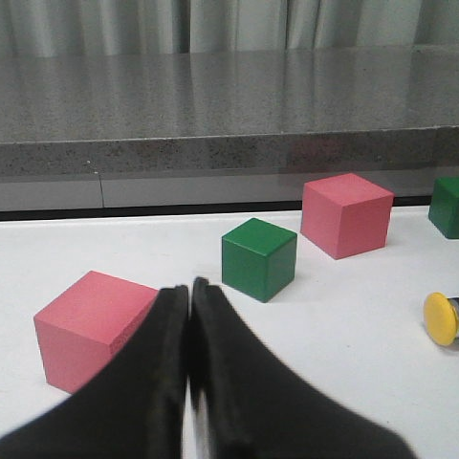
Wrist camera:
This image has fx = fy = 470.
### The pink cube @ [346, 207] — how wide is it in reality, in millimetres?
84 mm

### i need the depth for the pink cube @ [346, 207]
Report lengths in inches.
17.3 in

